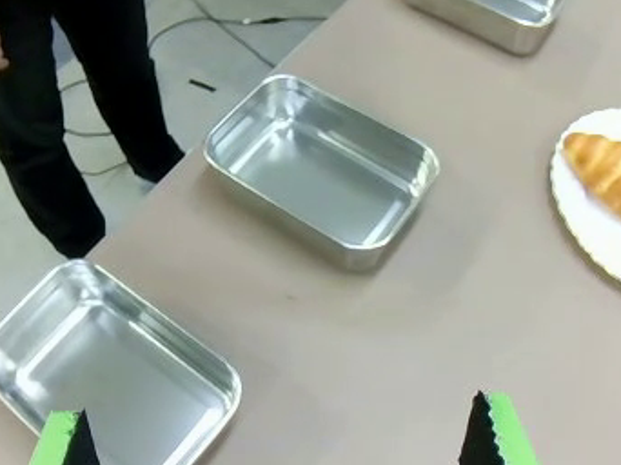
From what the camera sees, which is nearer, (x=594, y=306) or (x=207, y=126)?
(x=594, y=306)

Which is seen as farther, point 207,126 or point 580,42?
point 207,126

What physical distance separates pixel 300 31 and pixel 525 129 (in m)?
1.51

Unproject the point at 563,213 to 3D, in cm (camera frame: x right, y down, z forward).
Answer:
(23.6, -1.8, 58.4)

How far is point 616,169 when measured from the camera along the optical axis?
1.882 feet

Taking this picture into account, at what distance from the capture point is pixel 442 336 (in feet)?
1.76

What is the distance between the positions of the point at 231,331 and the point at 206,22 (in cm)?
173.7

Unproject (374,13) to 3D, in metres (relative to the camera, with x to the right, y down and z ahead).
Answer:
(0.079, -0.255, 0.742)

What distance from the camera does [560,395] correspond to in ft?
1.67

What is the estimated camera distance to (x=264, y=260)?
0.57 metres

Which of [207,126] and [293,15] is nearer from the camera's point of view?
[207,126]

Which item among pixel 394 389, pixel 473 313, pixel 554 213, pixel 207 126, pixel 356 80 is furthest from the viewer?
pixel 207 126

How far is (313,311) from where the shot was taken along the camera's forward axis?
545mm

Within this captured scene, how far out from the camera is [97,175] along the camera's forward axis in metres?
1.75

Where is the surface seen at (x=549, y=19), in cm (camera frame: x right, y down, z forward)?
(27.1, -23.6, 68.0)

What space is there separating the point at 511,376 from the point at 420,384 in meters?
0.08

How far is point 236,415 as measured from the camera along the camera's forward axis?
0.50 metres

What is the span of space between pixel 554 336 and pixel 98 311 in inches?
15.21

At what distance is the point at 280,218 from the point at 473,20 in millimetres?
343

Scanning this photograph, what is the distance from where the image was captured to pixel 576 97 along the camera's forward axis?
2.242 ft

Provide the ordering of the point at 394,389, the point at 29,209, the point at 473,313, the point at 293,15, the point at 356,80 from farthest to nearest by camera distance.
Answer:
the point at 293,15, the point at 29,209, the point at 356,80, the point at 473,313, the point at 394,389

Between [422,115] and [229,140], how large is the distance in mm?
205

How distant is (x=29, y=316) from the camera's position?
487 millimetres
